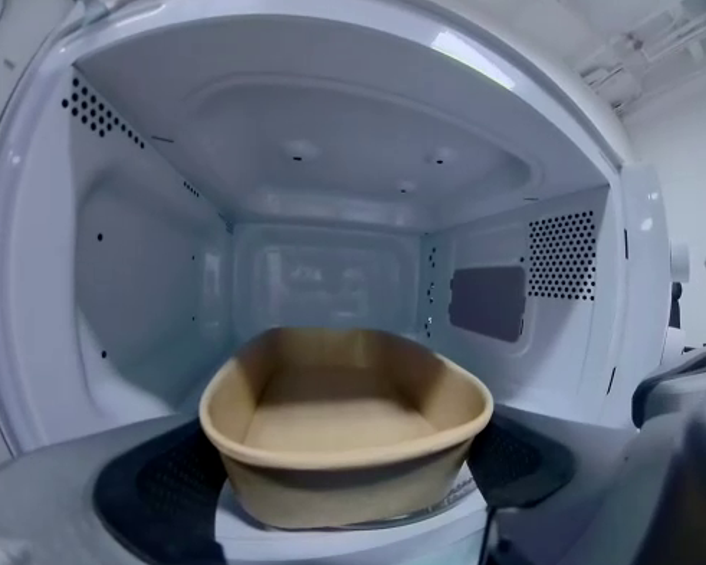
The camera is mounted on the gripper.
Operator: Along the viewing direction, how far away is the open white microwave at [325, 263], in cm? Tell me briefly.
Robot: That's 32.3 cm.
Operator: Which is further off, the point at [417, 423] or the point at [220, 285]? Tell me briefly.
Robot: The point at [220, 285] is deeper.
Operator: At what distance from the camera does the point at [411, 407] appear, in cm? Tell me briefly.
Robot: It's 13.0 cm away.
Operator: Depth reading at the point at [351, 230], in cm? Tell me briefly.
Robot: Around 32.6 cm.
